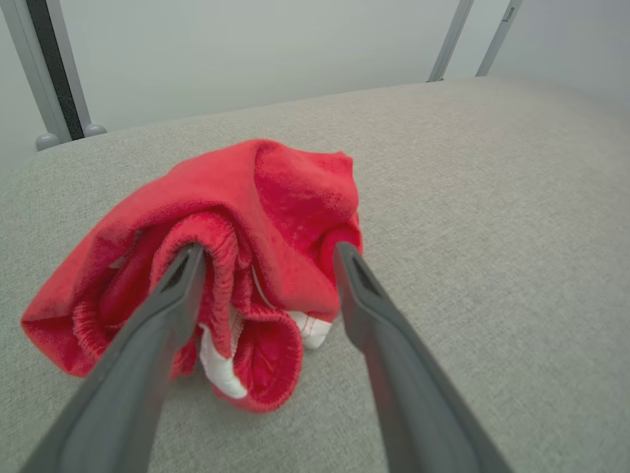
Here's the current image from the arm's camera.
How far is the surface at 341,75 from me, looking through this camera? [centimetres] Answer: Around 87.2 cm.
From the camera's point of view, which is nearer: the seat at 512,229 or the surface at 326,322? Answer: the surface at 326,322
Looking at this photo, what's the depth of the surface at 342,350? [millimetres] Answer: Its depth is about 187 mm.
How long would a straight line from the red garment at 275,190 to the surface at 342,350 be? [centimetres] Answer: approx 10.3 cm
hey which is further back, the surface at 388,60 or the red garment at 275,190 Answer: The surface at 388,60 lies farther out.
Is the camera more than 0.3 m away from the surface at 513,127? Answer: Yep.
